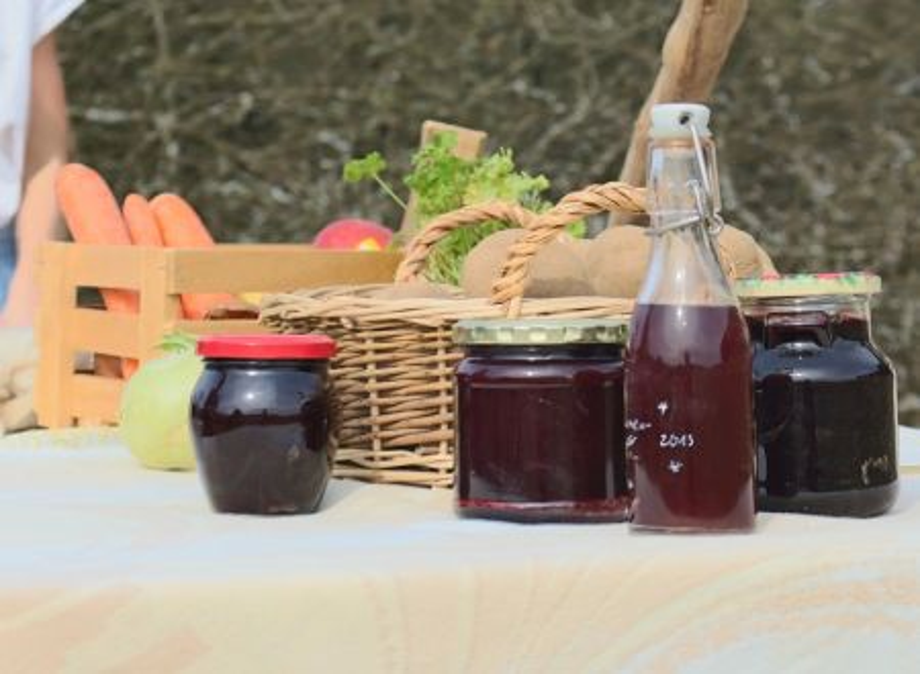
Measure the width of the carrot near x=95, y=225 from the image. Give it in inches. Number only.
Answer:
1.5
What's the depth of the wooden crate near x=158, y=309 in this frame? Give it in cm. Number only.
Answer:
171.6
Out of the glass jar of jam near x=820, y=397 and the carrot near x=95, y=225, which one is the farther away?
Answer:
carrot
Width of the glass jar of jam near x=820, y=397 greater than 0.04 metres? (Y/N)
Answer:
Y
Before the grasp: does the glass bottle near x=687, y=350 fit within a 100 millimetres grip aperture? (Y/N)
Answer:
Y
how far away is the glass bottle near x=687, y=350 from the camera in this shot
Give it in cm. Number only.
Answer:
126.4
